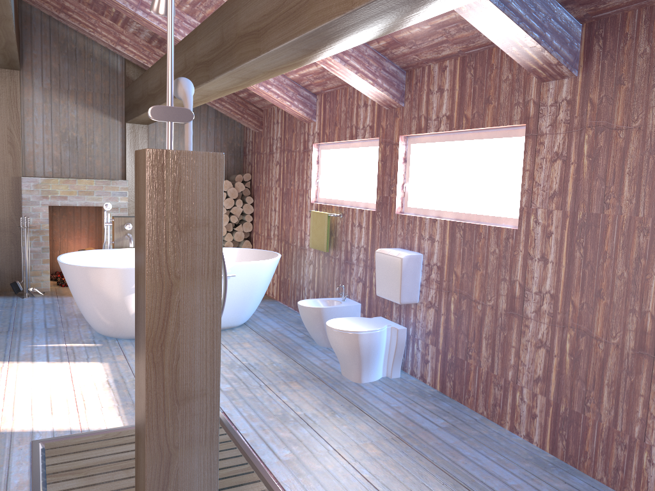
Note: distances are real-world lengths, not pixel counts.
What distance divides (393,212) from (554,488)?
224cm

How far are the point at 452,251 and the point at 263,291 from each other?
2.16 metres

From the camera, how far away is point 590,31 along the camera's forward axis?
2.74m

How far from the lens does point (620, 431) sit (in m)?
2.64

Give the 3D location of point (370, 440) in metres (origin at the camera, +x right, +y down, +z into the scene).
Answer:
(0.23, 1.06, 3.08)

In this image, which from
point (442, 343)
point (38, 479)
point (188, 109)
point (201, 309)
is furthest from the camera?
point (442, 343)

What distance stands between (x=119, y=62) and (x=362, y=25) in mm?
5493

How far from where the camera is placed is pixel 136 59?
20.3 feet

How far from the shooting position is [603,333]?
271 cm

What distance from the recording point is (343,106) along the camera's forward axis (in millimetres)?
5033

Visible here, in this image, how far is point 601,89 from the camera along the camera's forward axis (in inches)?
106

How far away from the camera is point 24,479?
2570 millimetres

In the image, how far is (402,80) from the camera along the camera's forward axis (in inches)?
163

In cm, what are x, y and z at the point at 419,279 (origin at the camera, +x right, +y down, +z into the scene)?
(65, 24, 401)

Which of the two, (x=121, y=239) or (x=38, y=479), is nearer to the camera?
(x=38, y=479)

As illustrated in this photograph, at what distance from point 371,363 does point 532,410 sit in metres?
1.17

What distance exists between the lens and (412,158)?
13.9ft

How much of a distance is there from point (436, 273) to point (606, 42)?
1751mm

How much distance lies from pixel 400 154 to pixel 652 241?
6.86 feet

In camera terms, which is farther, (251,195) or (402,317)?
(251,195)

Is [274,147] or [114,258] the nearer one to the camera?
[114,258]

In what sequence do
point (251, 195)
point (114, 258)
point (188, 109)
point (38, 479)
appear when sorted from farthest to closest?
1. point (251, 195)
2. point (114, 258)
3. point (38, 479)
4. point (188, 109)

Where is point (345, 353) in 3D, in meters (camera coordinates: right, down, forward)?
(0.12, 0.74, 3.89)
